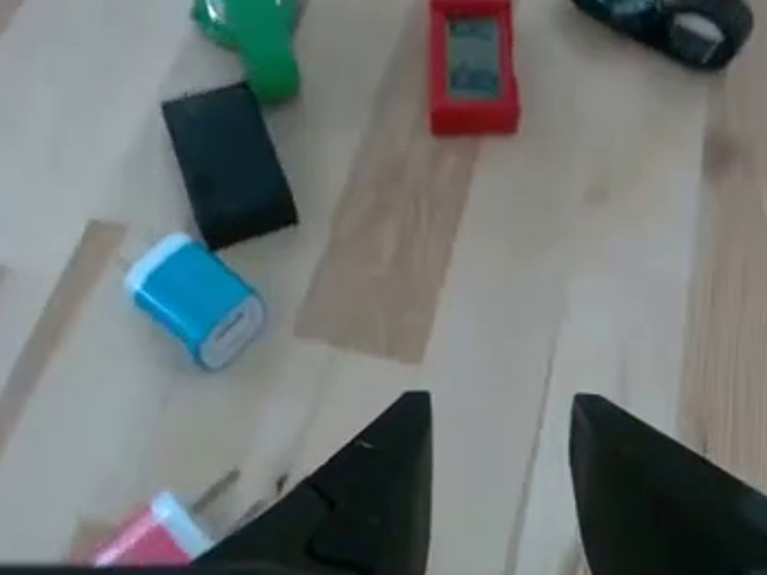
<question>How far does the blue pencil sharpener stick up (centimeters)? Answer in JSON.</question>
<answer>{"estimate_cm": 3.0}</answer>
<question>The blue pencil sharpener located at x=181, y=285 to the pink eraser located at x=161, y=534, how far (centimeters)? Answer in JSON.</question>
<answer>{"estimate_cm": 7.5}</answer>
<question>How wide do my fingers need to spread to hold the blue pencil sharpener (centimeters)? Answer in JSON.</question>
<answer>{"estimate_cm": 2.7}</answer>
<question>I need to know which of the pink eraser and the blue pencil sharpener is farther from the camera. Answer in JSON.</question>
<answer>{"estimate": "blue pencil sharpener"}</answer>
